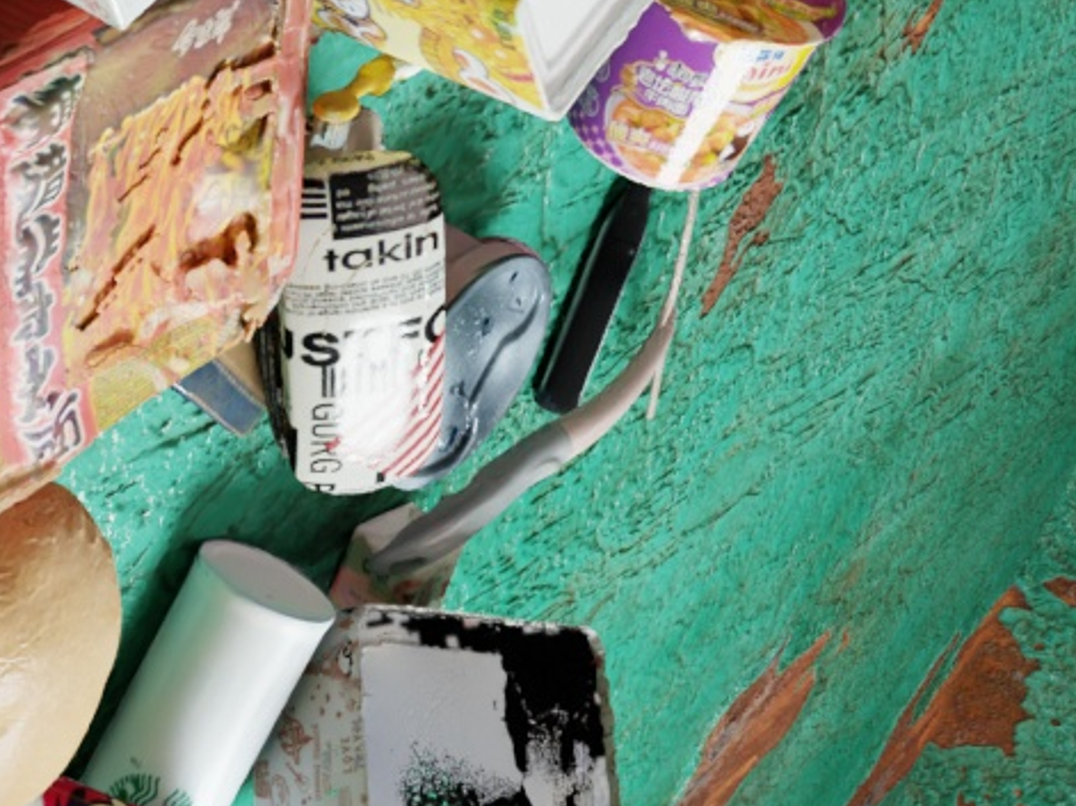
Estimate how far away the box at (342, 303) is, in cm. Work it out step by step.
Opposite edges: (361, 109), (347, 497)
Actual size: about 14.6 cm
Size in the image = sqrt((361 - 347)^2 + (497 - 109)^2) = 388 px
Focal length: about 2100 px
Distance from the camera = focal length * actual size / size in the image = 2100 * 14.6 / 388 = 79.0 cm
